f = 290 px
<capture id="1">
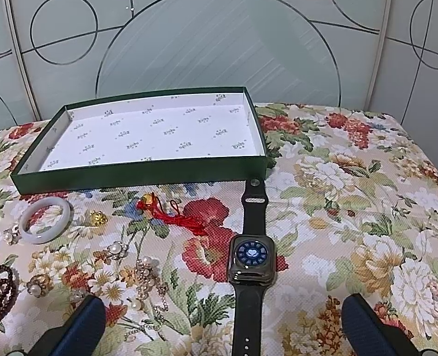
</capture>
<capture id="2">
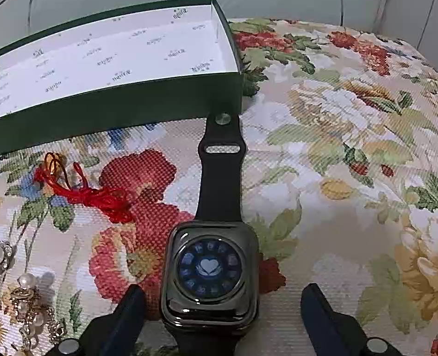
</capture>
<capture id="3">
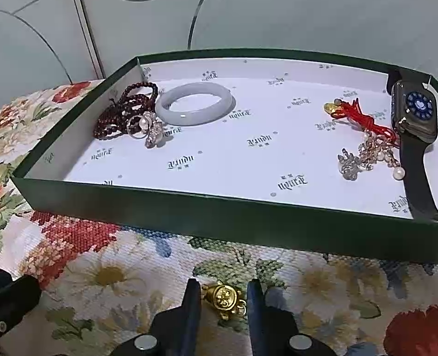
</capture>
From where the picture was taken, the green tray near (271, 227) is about 13 centimetres away.
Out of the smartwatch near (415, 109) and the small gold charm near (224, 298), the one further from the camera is the smartwatch.
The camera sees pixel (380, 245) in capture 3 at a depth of 12 centimetres.
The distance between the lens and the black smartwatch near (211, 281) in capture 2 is 10 centimetres.
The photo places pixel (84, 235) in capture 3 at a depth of 16 centimetres.
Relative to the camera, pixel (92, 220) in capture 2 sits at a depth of 14 centimetres.
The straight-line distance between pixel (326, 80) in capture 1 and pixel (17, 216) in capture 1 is 57 centimetres.
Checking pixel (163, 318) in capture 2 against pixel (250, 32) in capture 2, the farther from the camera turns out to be pixel (250, 32) in capture 2.
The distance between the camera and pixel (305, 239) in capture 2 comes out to 14 centimetres.
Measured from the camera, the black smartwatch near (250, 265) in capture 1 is 22 centimetres away.
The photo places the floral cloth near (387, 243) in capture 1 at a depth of 26 centimetres.
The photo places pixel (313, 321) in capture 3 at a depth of 11 centimetres.
